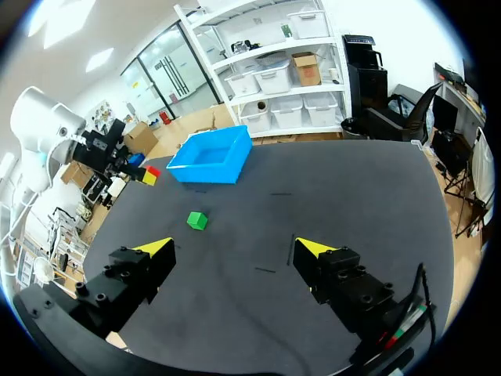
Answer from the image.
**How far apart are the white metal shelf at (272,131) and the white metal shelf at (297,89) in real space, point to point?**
52.1 cm.

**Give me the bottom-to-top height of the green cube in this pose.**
2.7 cm.

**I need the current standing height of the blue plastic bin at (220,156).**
7.0 cm.

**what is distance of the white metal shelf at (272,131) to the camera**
157.2 cm.

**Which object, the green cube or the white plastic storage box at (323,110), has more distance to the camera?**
The white plastic storage box.

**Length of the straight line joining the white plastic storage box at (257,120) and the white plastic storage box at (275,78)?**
49.9 cm.

